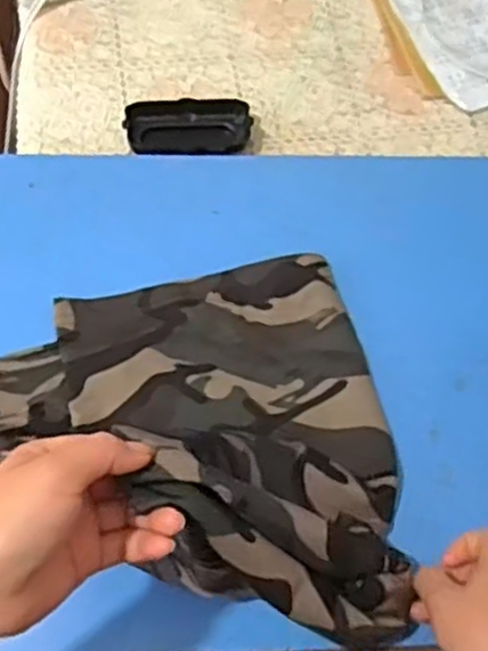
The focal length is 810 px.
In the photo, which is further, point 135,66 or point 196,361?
point 135,66

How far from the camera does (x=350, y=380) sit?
61.1 cm

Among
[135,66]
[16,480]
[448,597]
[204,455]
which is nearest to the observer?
[16,480]

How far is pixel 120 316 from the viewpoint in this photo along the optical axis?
2.022ft

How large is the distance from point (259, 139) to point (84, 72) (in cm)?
18.3

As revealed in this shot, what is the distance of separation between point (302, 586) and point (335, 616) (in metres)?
0.045

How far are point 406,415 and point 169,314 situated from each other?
0.649ft

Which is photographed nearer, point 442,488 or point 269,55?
point 442,488

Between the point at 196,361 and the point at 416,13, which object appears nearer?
the point at 196,361

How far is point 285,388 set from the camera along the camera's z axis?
2.011ft

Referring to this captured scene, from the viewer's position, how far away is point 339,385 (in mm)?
609

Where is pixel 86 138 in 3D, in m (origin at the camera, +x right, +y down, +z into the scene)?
(-0.144, -0.171, 0.727)

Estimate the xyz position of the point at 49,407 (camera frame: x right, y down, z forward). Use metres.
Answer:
(-0.141, 0.059, 0.585)

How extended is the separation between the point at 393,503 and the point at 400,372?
4.29 inches

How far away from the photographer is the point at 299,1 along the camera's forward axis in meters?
0.817

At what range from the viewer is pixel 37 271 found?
650mm

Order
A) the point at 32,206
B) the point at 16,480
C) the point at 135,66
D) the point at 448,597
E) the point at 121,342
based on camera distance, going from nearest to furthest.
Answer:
the point at 16,480 → the point at 448,597 → the point at 121,342 → the point at 32,206 → the point at 135,66

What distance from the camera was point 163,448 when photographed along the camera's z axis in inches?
15.65

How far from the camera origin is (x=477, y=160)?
0.727m

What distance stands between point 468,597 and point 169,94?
505mm

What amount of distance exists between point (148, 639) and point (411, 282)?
0.344 m

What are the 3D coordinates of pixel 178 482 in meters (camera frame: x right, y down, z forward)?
(-0.032, 0.075, 0.390)

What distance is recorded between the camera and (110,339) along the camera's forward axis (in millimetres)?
603
